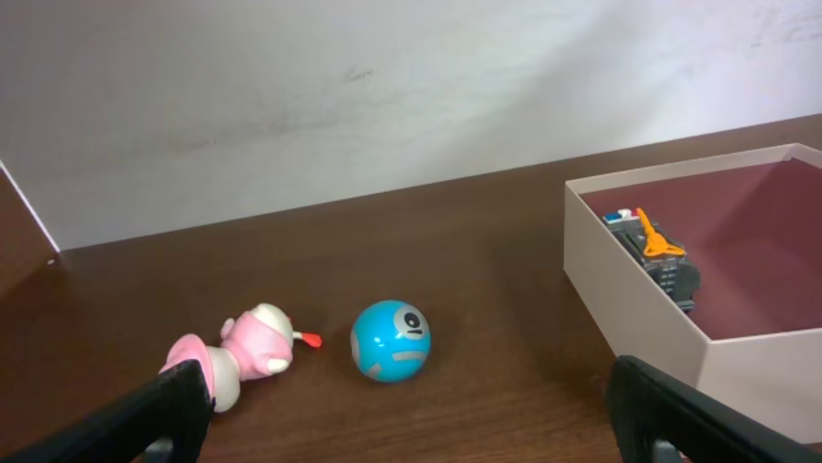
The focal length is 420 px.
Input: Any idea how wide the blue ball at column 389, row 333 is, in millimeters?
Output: 56
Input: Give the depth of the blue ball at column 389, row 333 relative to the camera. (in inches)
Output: 11.3
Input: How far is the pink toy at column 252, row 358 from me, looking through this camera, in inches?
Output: 12.6
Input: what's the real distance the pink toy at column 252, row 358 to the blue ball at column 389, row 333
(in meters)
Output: 0.115
